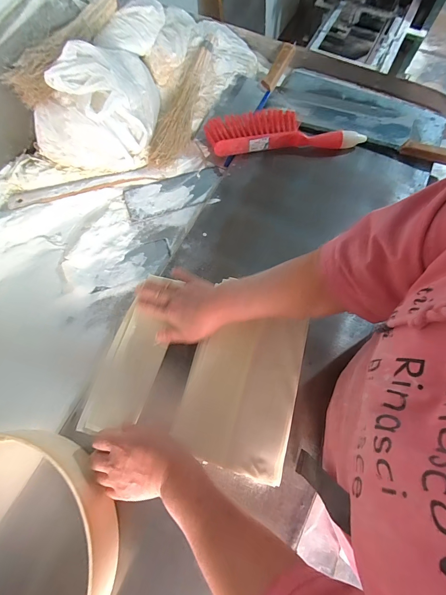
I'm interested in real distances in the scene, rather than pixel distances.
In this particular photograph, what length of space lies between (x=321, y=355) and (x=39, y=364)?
46.6cm

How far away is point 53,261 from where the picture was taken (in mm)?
552

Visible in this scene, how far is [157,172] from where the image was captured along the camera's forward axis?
1.978ft

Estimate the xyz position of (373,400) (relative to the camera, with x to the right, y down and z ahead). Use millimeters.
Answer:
(112, 77, 220)

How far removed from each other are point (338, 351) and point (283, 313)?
0.155 metres

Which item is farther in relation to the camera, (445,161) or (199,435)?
(445,161)

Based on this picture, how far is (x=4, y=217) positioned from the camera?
0.548 m

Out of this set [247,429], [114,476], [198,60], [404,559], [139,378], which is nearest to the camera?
[404,559]

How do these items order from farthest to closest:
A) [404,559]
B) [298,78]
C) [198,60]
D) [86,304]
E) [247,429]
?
[298,78]
[198,60]
[86,304]
[247,429]
[404,559]

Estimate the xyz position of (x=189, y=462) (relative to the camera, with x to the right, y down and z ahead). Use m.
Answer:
(-0.040, 0.197, 0.353)

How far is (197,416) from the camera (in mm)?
396

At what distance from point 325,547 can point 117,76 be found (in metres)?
0.834

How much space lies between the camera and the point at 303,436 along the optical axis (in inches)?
16.93

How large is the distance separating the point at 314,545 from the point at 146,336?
37.7 cm

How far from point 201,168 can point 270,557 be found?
0.624 metres

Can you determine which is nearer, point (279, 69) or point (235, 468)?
point (235, 468)

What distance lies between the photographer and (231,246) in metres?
0.536

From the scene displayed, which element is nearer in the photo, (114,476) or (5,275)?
(114,476)

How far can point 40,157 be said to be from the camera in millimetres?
586

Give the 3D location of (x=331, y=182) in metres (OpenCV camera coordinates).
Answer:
(0.211, -0.223, 0.575)

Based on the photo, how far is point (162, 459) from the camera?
13.82 inches

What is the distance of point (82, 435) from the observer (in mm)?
432

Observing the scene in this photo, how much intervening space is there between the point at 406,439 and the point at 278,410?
0.763ft
